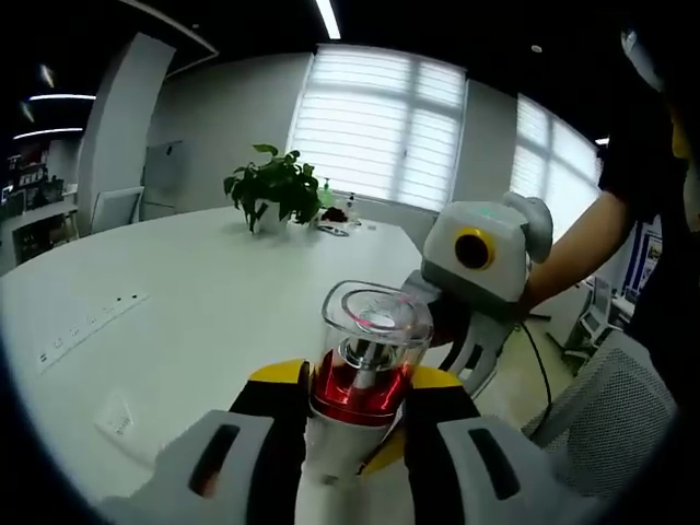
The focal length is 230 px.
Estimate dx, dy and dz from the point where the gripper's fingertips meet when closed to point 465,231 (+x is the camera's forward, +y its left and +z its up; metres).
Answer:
(0.000, -0.067, 0.068)

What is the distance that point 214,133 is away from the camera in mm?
2086

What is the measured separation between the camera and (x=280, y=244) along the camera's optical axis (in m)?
0.73

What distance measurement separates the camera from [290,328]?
12.75 inches

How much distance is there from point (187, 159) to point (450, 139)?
315.6 centimetres

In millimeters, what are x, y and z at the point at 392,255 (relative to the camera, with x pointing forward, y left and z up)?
(860, -138, 24)

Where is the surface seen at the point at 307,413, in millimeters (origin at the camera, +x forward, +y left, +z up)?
(81, 20, -64)

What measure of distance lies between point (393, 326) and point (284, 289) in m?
0.39

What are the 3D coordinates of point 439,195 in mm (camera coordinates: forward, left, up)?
(2255, -884, 702)

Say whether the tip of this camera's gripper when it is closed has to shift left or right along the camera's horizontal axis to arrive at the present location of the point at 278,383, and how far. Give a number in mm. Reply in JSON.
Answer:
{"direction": "left", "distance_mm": 30}

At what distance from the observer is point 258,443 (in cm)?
4.7

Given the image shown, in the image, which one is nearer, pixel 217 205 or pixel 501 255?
pixel 501 255

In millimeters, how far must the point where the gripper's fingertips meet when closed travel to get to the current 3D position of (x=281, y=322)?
241

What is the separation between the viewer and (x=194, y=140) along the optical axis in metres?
2.10

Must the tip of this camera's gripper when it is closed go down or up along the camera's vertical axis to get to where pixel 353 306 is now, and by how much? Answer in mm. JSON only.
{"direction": "up", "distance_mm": 34}

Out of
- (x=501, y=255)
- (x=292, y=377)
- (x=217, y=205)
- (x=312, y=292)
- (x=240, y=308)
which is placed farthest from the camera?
(x=217, y=205)

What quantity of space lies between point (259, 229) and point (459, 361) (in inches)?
32.50

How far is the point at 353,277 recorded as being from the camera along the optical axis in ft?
1.88

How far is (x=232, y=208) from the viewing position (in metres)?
1.25

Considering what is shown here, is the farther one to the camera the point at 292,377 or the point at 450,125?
the point at 450,125

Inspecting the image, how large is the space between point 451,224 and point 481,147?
260.9cm

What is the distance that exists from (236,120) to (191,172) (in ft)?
2.82

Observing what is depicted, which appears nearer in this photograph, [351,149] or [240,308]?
[240,308]

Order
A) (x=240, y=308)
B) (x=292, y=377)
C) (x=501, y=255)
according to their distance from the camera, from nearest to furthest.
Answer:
(x=292, y=377)
(x=501, y=255)
(x=240, y=308)

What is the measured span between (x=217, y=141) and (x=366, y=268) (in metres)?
2.64

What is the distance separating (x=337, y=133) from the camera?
214.7 centimetres

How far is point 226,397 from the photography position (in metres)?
0.18
